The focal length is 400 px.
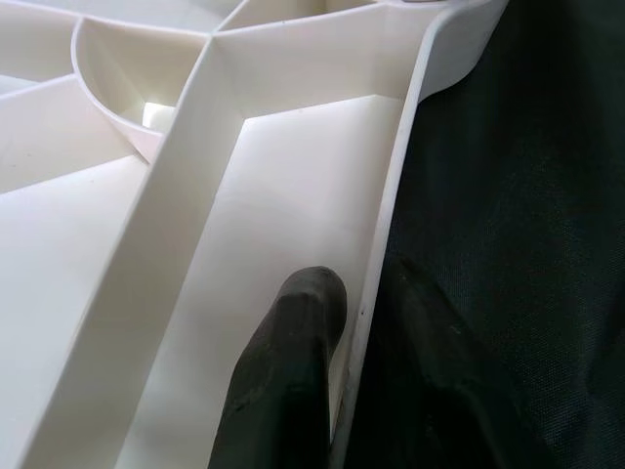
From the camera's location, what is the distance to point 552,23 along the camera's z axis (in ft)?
0.440

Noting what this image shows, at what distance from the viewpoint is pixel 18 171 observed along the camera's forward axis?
0.147m

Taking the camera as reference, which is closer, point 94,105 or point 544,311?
point 544,311

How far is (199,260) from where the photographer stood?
12.7 cm

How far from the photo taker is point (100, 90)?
13.2cm

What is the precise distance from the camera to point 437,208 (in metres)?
0.119

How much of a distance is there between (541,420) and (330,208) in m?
0.078

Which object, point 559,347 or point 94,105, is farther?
point 94,105

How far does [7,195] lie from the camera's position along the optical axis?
15.3 centimetres

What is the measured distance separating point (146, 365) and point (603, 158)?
0.470 feet

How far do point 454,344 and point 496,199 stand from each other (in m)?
0.067

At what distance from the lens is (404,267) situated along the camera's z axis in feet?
0.275

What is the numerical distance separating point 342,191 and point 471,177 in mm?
40

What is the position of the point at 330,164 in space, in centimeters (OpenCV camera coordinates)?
(0.5, -2.3, 13.3)

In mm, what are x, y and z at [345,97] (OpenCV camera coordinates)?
(10, -48, 139)

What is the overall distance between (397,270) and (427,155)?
0.059 metres

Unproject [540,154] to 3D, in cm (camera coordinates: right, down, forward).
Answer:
(6.7, -2.4, 11.7)

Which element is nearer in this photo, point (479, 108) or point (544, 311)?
point (544, 311)

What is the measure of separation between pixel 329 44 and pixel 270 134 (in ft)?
0.123

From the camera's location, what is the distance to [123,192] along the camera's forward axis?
0.146 m

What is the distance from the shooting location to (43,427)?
0.082 metres
